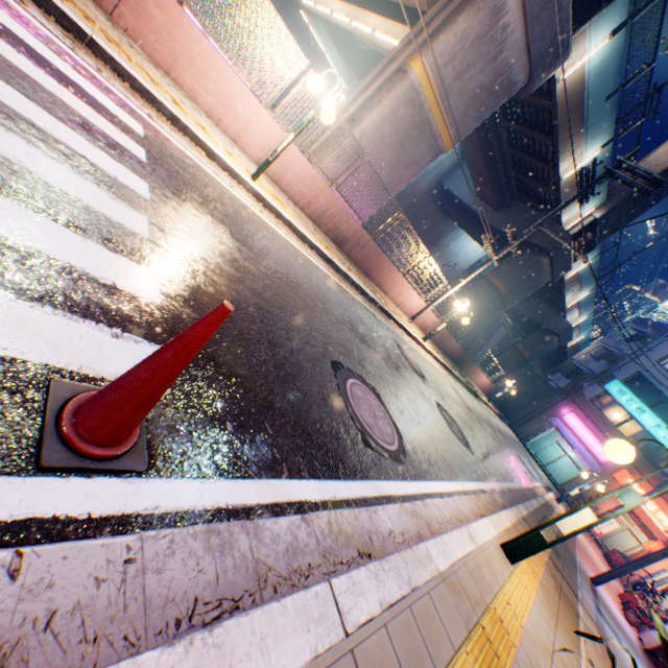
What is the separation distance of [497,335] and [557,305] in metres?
35.7

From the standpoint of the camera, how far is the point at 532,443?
34.4 meters

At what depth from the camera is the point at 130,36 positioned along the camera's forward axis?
569cm

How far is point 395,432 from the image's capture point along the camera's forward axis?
178 inches

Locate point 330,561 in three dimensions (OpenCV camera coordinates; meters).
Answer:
(-0.02, 1.37, 2.02)

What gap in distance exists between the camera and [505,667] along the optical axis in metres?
2.45

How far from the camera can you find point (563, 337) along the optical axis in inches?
1189

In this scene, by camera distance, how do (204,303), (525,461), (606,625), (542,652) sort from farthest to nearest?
1. (525,461)
2. (606,625)
3. (542,652)
4. (204,303)

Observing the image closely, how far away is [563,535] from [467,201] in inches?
891

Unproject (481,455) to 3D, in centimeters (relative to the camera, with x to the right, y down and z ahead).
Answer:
(397, 327, 898)

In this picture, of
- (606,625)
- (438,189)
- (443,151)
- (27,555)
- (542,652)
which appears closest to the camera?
(27,555)

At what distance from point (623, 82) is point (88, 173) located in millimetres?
18702

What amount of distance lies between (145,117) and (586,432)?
123ft

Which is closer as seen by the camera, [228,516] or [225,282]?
[228,516]

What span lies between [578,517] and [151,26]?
9718 mm

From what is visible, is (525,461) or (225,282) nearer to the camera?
(225,282)

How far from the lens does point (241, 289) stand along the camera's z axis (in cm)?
351

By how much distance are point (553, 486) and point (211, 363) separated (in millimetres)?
34445

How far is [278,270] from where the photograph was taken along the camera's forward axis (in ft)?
16.3

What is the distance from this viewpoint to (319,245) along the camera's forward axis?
8.25 m

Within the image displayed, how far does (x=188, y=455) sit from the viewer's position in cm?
172

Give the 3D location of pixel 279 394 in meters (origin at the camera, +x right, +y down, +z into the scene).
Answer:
(-0.46, 0.50, 2.80)
